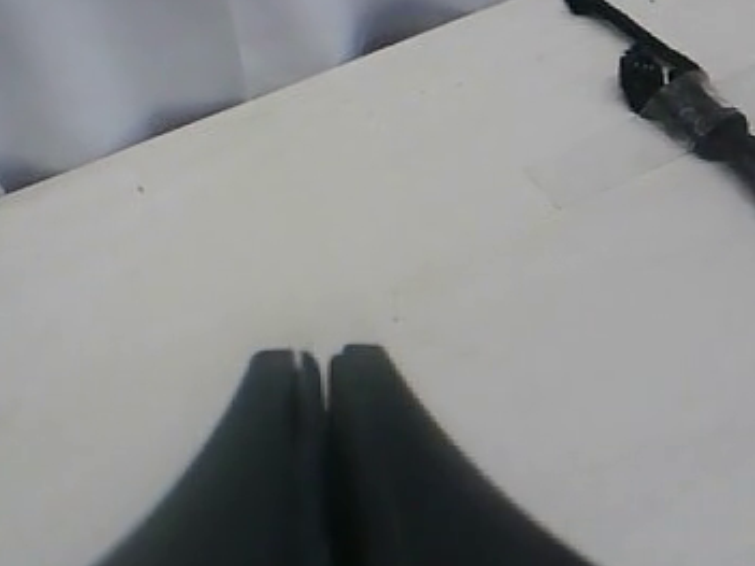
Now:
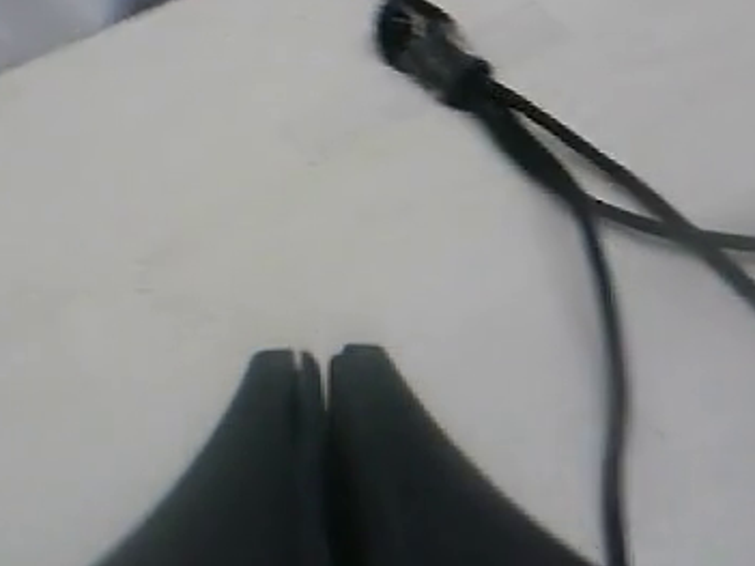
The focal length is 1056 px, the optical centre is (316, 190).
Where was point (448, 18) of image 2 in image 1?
[696, 67]
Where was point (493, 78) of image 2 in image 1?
[752, 133]
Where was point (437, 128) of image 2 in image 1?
[689, 178]
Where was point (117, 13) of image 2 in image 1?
[360, 48]
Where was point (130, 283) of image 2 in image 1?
[378, 310]
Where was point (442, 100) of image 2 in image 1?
[692, 149]
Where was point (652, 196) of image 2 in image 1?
out of view
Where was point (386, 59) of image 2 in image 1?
[630, 105]
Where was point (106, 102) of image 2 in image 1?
[350, 133]
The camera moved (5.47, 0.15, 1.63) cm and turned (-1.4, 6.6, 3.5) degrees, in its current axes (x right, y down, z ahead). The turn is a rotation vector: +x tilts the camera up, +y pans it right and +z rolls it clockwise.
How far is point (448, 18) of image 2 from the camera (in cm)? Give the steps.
Same point in image 1: (696, 67)
Lens distortion: small
Without the rotation = (696, 67) rotated by (1.4, -6.6, -3.5) degrees = (556, 27)
Shift in x = 556 − 448 = 108 px
Pixels from centre = 556 − 316 = 240 px
Depth = (focal length × move right − pixels from centre × move ahead) / shift = (1056 × 5.47 − 240 × 1.63) / 108 = (5776.32 − 391.2) / 108 = 5385.12 / 108 = 49.9 cm
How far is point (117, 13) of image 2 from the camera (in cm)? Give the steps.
Same point in image 1: (360, 48)
Lens distortion: small
Without the rotation = (360, 48) rotated by (1.4, -6.6, -3.5) degrees = (229, 23)
Shift in x = 229 − 117 = 112 px
Pixels from centre = 229 − 316 = -87 px
Depth = (focal length × move right − pixels from centre × move ahead) / shift = (1056 × 5.47 − (-87) × 1.63) / 112 = (5776.32 − (-141.81)) / 112 = 5918.13 / 112 = 52.8 cm
